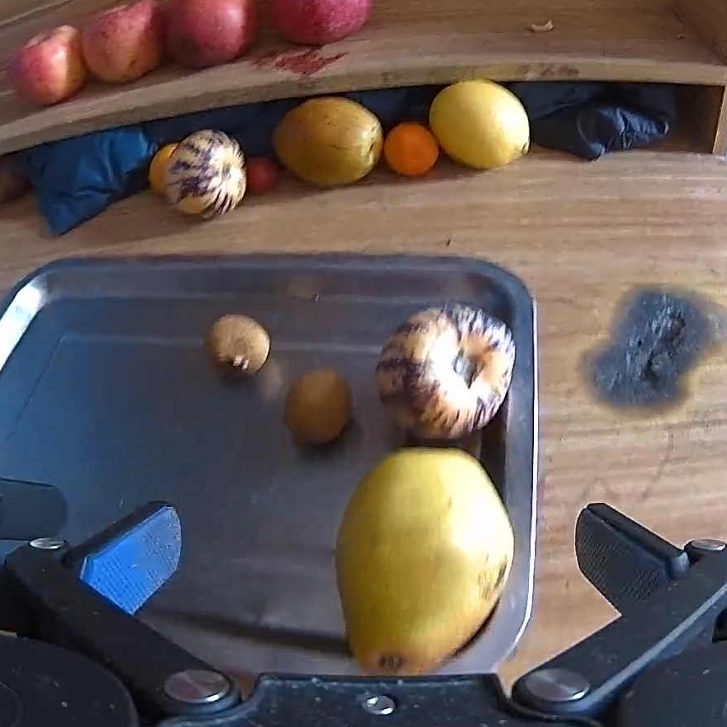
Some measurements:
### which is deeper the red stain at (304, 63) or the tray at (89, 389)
the red stain

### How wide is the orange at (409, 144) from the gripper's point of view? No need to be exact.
around 3 cm

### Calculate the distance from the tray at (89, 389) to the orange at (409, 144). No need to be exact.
around 23 cm

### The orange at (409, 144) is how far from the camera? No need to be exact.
around 36 cm

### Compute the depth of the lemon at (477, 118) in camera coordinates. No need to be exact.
around 34 cm

